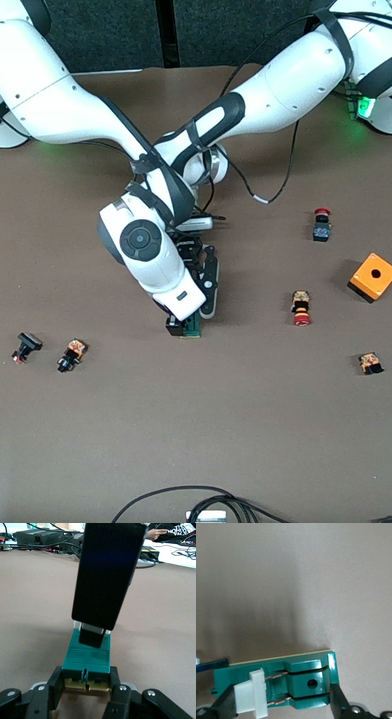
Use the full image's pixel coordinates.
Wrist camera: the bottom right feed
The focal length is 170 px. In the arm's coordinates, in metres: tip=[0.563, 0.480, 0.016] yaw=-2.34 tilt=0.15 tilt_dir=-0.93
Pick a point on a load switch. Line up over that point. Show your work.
Load switch: at (306, 684)
Going straight down, the gripper lands at: (283, 691)
Gap right in the picture ≈ 0.021 m
Gap up in the picture ≈ 0.012 m
Picture right, in the arm's axes = (cos(yaw), sin(yaw)) = (cos(-2.34), sin(-2.34)) = (-0.696, -0.718)
Picture up, in the arm's axes = (-sin(yaw), cos(yaw)) = (0.718, -0.696)
Move = gap right * picture right + gap up * picture up = 0.021 * (-0.696, -0.718) + 0.012 * (0.718, -0.696) = (-0.006, -0.023) m
New position = tip + move = (0.563, 0.480) + (-0.006, -0.023) = (0.557, 0.457) m
Distance to move = sqrt((-0.006)^2 + (-0.023)^2) = 0.024 m
Lined up before the move (within 0.02 m)? 0.024 >= 0.02, so no
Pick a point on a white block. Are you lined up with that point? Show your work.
White block: at (251, 692)
Going straight down, the gripper lands at: (283, 691)
Gap right in the picture ≈ -0.025 m
Gap up in the picture ≈ 0.007 m
Picture right, in the arm's axes = (cos(yaw), sin(yaw)) = (cos(-2.34), sin(-2.34)) = (-0.696, -0.718)
Picture up, in the arm's axes = (-sin(yaw), cos(yaw)) = (0.718, -0.696)
Move = gap right * picture right + gap up * picture up = -0.025 * (-0.696, -0.718) + 0.007 * (0.718, -0.696) = (0.022, 0.013) m
New position = tip + move = (0.563, 0.480) + (0.022, 0.013) = (0.585, 0.493) m
Distance to move = sqrt(0.022^2 + 0.013^2) = 0.026 m
Lined up (within 0.02 m)? 0.026 >= 0.02, so no
